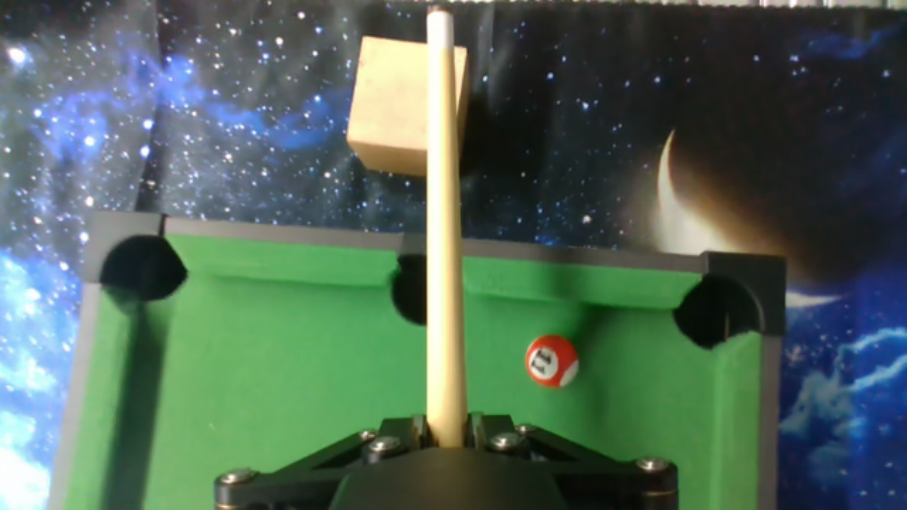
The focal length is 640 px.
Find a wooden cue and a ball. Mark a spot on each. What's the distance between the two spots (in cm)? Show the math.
Wooden cue: at (445, 388), depth ≈ 16.7 cm
Ball: at (553, 360), depth ≈ 29.6 cm
Difference in the image plane ≈ 5.0 cm
Depth difference = 29.6 - 16.7 = 12.9 cm
Straight-line distance = √(difference in the image plane² + depth difference²) = √(5.0² + 12.9²) = 13.8 cm
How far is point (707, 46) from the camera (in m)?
0.39
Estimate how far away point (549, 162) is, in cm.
38.9
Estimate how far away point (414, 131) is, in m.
0.34
